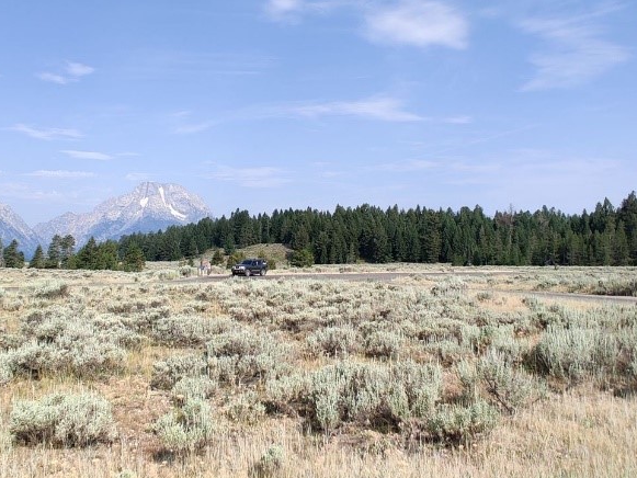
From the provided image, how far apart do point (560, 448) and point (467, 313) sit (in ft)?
29.7

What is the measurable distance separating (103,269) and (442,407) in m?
55.2

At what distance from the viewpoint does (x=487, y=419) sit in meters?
6.11

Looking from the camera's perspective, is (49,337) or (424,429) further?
(49,337)

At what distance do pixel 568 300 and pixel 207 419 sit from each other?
1962cm

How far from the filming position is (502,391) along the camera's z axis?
296 inches

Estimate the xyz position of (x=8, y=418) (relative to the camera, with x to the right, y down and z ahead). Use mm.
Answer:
(-4036, 2338, 6195)

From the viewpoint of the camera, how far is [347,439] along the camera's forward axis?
20.7 ft

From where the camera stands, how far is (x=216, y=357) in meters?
9.39

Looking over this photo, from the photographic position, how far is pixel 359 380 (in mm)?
7519

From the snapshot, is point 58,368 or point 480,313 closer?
point 58,368

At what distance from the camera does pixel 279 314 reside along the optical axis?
15079 mm

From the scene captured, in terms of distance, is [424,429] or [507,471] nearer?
[507,471]

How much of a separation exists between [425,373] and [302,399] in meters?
1.89

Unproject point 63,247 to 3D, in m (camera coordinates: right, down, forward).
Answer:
(-39.24, 1.33, 74.18)

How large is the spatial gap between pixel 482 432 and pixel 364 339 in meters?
5.08

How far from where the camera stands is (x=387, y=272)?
183ft

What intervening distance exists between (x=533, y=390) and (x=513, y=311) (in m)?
8.49

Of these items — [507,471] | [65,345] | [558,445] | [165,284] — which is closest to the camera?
[507,471]

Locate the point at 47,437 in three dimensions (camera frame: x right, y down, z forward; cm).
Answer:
(-319, 235, 567)

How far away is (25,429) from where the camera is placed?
5561mm

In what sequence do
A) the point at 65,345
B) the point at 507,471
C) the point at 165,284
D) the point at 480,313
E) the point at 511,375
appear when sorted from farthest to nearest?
the point at 165,284 → the point at 480,313 → the point at 65,345 → the point at 511,375 → the point at 507,471

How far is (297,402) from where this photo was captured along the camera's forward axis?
7446 millimetres
